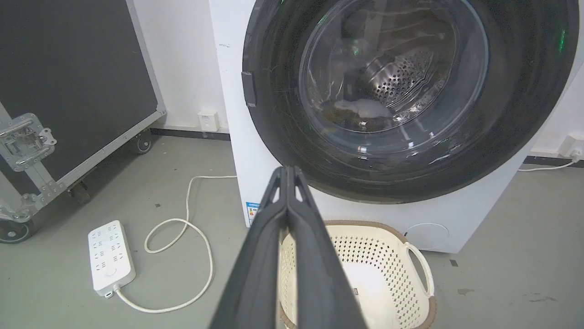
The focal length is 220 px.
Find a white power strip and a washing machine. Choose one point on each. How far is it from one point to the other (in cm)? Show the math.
White power strip: pixel (110, 257), depth ≈ 62.0 cm
Washing machine: pixel (394, 95), depth ≈ 43.3 cm
Gap in the image plane ≈ 82.3 cm
Depth gap = 62.0 - 43.3 = 18.7 cm
Straight-line distance = √(gap in the image plane² + depth gap²) = √(82.3² + 18.7²) = 84.4 cm
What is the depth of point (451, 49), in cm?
36.3
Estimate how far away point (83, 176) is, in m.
0.81
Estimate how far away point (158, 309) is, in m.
0.54
